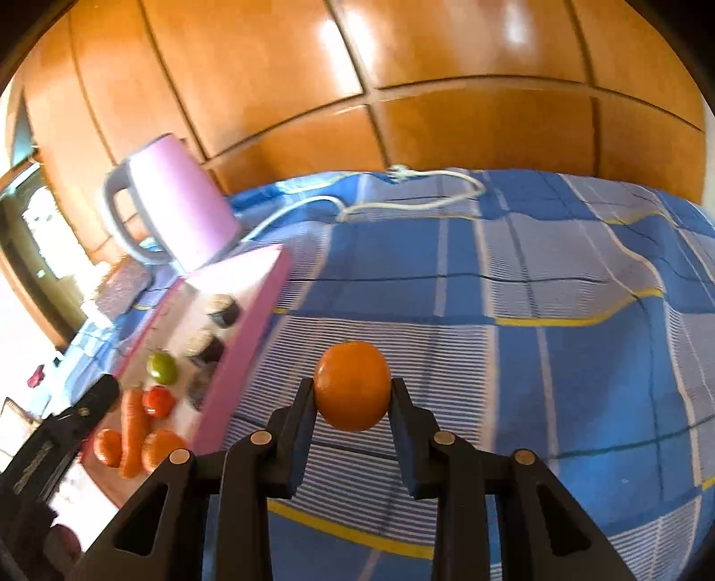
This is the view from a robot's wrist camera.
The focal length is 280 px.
[INFO] the blue checked cloth at 544,311 camera range (metres): 0.17
[INFO] true width of the tangerine at 351,378 (metres): 0.03
[INFO] distance camera to the tangerine at 351,378 (metres): 0.11
